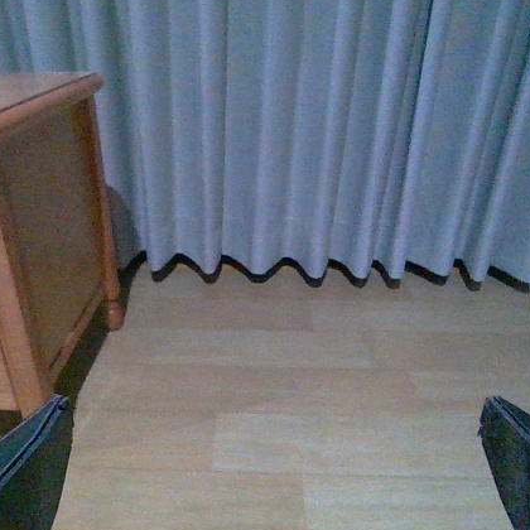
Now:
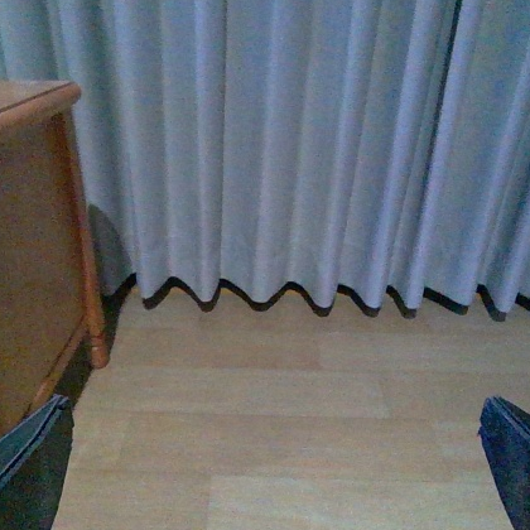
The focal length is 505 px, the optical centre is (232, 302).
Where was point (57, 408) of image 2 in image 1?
on the gripper
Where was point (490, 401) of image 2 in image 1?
on the gripper
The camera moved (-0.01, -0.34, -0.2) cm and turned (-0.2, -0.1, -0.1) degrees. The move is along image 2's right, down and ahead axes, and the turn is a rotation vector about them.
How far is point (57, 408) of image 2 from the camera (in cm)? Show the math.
Same point in image 1: it moves with the camera, so can't triangulate
Depth by eye ≈ 9.4 cm
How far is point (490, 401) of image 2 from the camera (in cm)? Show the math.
Same point in image 1: it moves with the camera, so can't triangulate
Depth by eye ≈ 10.0 cm
